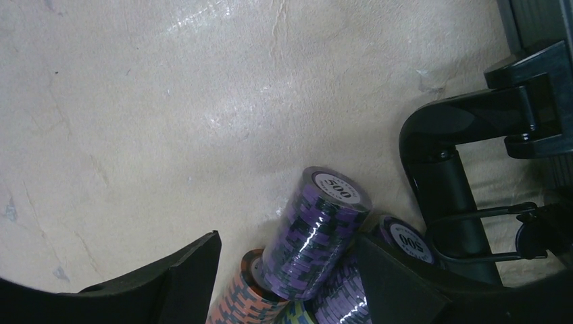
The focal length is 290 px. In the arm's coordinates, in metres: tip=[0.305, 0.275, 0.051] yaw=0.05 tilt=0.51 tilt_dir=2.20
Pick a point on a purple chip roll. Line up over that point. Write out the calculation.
Purple chip roll: pixel (329, 206)
Going straight down, the gripper lands at: (290, 232)
Error right in the image: about 0.020 m
Error up in the image: about 0.018 m
Image right, in the arm's axes = (cos(yaw), sin(yaw)) = (cos(0.05), sin(0.05)) = (0.999, 0.050)
Image up, in the arm's axes = (-sin(yaw), cos(yaw)) = (-0.050, 0.999)
Move = error right * image right + error up * image up = 0.020 * (0.999, 0.050) + 0.018 * (-0.050, 0.999) = (0.019, 0.019) m
Target = tip + move = (0.305, 0.275) + (0.019, 0.019) = (0.324, 0.294) m
Distance to move = sqrt(0.019^2 + 0.019^2) = 0.027 m
Already lined up (within 0.02 m)? 0.027 >= 0.02, so no
